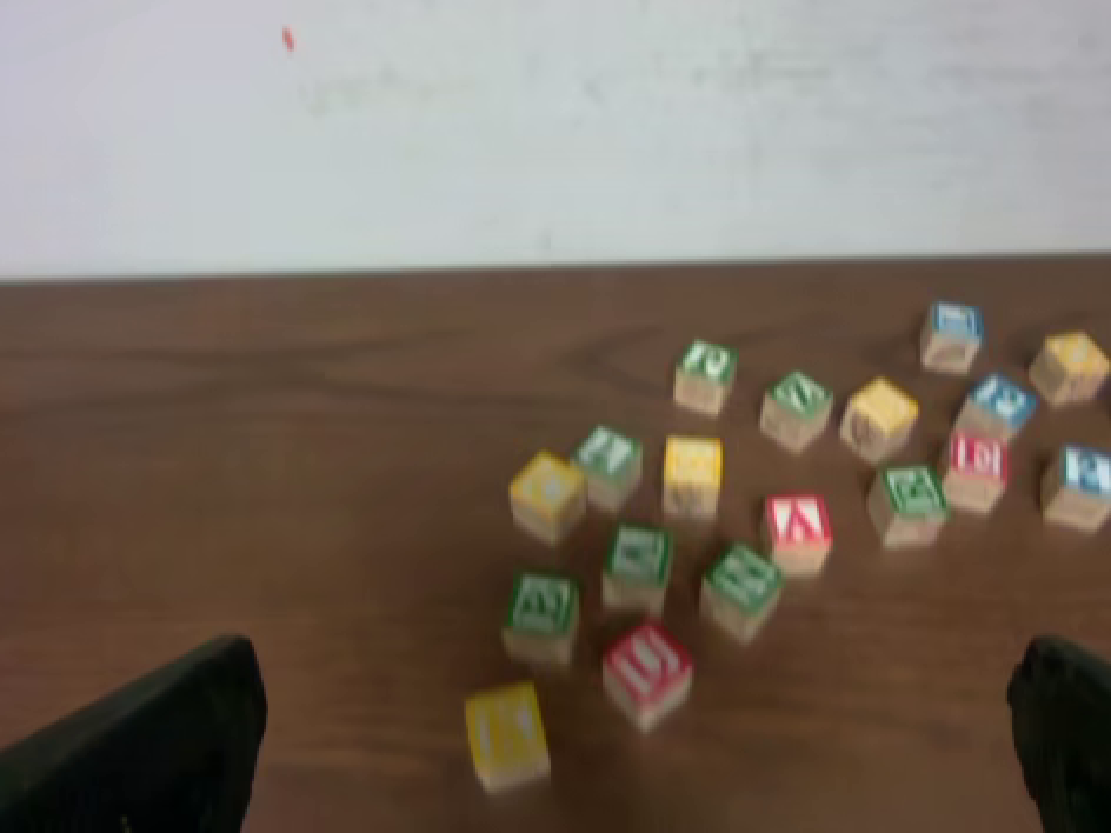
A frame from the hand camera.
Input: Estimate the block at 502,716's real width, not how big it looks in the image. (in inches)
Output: 1.2
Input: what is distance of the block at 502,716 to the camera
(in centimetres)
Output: 32.2
